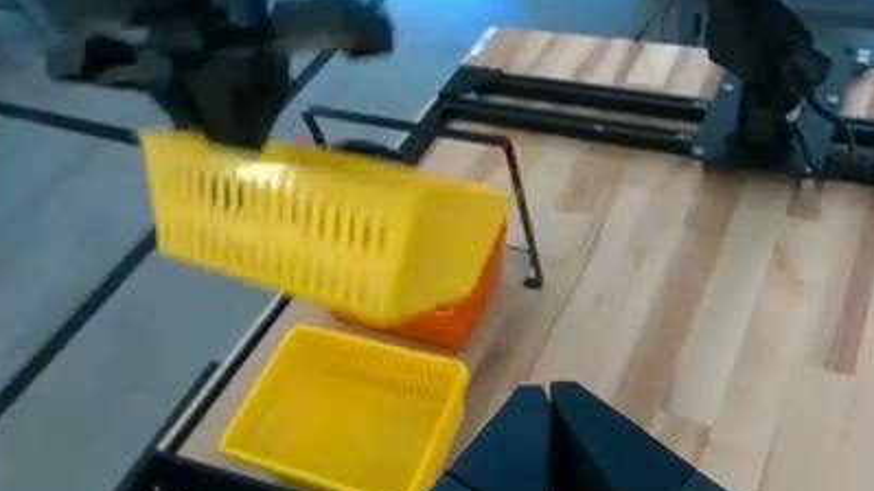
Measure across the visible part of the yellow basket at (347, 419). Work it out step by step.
Physical span ≈ 15.7 cm
Edges: (258, 383), (449, 444)
Apparent span = √((449 − 258)² + (444 − 383)²) = 201 px
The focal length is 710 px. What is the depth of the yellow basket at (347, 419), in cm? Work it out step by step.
Distance from the camera = focal length × physical span ÷ apparent span = 710 × 15.7 ÷ 201 = 55.5 cm
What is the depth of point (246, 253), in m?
0.32
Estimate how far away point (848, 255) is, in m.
0.63
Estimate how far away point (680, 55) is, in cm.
85.3
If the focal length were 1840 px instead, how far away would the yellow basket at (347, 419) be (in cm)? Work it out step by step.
Distance from the camera = focal length × physical span ÷ apparent span = 1840 × 15.7 ÷ 201 = 143.7 cm
